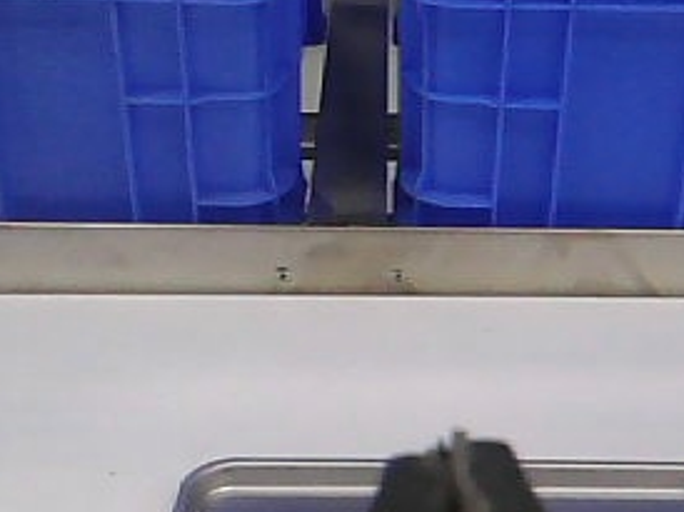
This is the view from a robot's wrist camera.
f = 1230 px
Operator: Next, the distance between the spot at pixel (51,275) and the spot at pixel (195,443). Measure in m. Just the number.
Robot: 0.158
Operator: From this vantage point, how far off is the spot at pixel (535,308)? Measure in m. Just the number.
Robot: 0.593
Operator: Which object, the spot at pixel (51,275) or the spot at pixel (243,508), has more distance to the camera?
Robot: spot at pixel (51,275)
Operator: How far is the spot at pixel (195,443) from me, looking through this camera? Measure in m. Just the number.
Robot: 0.495
